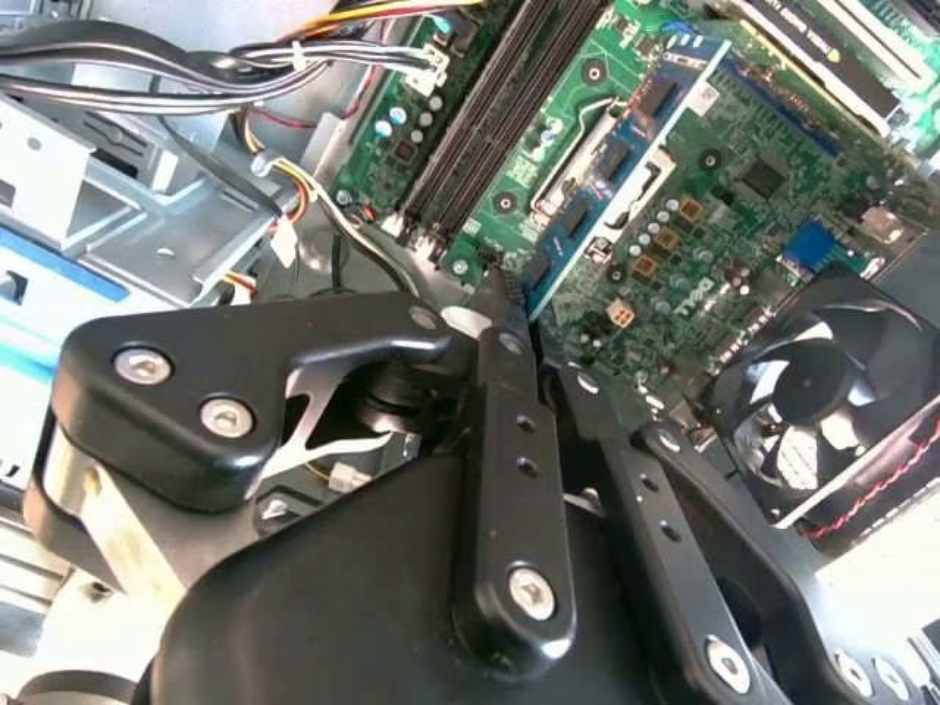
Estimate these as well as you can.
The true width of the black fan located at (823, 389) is 91mm.
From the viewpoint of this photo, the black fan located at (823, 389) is 237mm away.
